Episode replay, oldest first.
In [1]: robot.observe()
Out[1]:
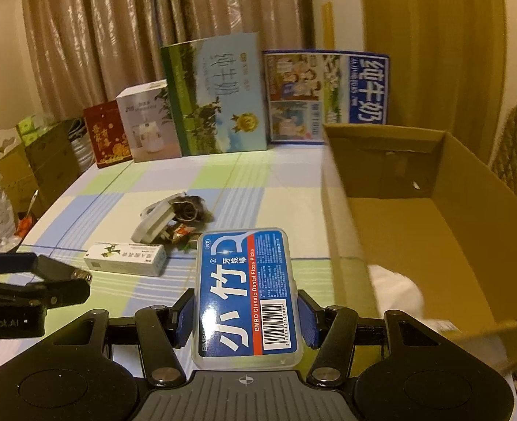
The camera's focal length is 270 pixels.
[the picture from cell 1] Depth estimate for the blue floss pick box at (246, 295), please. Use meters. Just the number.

0.123

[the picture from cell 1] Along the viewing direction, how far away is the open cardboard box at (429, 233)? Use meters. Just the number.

0.356

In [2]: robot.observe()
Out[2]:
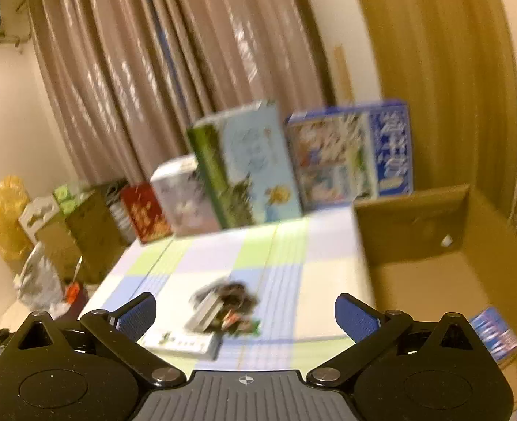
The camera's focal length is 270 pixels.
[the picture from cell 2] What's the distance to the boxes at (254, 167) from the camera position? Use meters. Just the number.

0.593

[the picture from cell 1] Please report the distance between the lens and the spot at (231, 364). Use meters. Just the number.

0.100

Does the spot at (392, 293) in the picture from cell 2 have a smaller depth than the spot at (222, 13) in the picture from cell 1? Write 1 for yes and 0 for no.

1

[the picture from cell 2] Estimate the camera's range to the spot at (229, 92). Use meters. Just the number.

1.402

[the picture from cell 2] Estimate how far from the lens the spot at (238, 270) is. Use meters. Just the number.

0.537

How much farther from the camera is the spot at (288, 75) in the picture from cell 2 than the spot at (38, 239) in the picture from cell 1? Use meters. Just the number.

0.919

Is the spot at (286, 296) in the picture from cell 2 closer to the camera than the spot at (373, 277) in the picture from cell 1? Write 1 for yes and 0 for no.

0

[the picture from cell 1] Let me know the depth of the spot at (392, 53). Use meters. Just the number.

0.554

